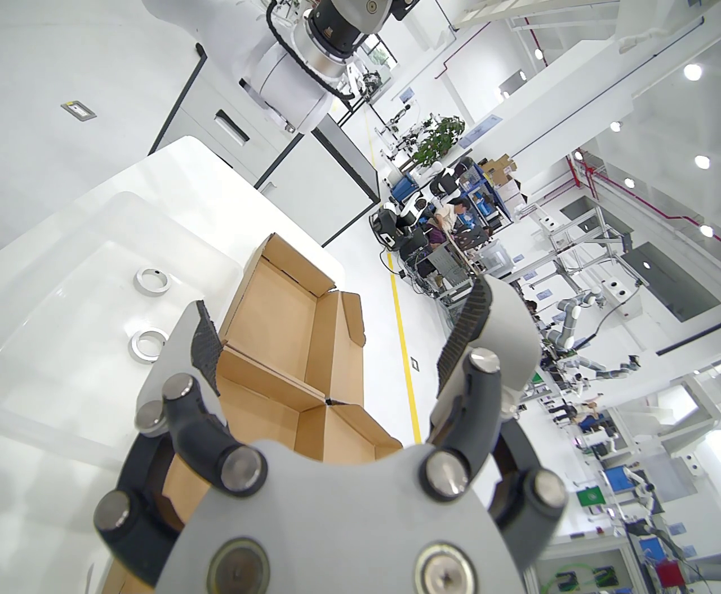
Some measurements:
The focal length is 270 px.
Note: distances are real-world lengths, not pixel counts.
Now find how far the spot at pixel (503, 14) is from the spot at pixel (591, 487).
approx. 9.51 m

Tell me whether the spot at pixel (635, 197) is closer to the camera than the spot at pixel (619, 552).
no

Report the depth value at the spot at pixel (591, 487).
approx. 4.96 m

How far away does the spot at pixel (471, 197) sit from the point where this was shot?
approx. 4.49 m

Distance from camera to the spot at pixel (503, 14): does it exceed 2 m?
yes

